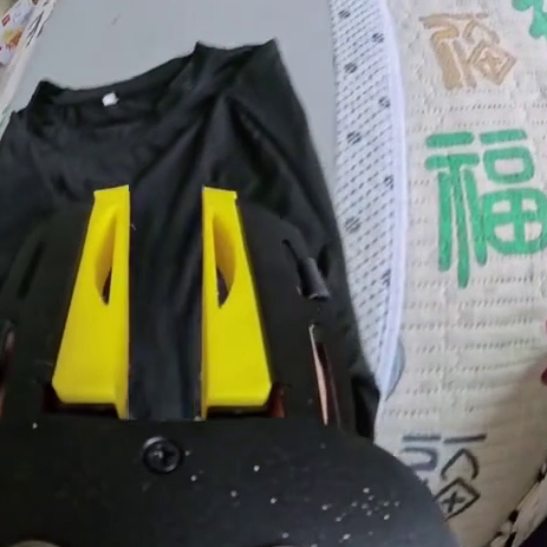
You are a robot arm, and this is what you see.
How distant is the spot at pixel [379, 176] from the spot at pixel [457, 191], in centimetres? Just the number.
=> 5.8
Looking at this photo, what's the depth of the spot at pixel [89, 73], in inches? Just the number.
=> 11.7
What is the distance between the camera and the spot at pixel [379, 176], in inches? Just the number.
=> 8.9
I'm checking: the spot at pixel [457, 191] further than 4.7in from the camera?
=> Yes
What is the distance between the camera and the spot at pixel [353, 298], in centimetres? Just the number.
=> 22.2
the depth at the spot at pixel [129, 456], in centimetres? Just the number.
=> 4.8
